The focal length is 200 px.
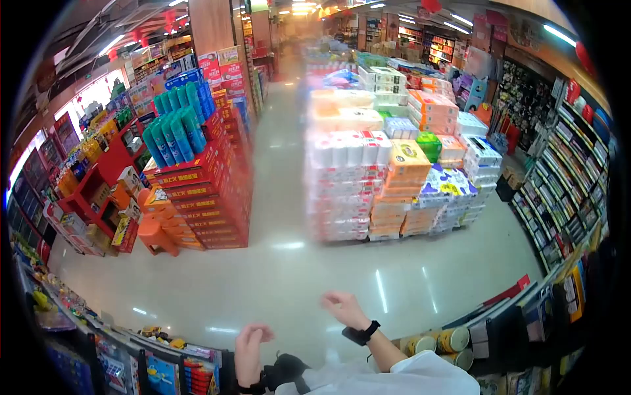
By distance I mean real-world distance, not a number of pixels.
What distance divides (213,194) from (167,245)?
103.1 centimetres

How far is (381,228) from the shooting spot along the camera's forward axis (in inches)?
60.33

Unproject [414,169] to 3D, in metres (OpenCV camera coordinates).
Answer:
(0.589, -0.166, 1.093)

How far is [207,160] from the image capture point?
1081mm

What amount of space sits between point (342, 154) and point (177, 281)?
183.4cm

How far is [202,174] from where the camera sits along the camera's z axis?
1037mm

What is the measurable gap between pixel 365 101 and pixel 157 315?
2378mm

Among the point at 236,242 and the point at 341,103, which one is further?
the point at 236,242

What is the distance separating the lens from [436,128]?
4.541ft

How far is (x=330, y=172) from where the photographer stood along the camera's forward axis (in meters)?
1.123

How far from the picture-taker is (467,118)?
4.295ft

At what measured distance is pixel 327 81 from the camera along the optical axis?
1.956 metres

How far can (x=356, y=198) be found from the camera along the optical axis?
126.7 cm

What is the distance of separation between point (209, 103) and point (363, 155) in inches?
41.19

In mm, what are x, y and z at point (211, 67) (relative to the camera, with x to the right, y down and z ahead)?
(-1227, -1536, 1774)

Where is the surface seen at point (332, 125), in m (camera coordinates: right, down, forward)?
(0.099, -0.416, 1.107)

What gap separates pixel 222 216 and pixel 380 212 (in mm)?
1139

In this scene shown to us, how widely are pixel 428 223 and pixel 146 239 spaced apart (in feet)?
8.660

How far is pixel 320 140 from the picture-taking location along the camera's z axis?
106.3cm
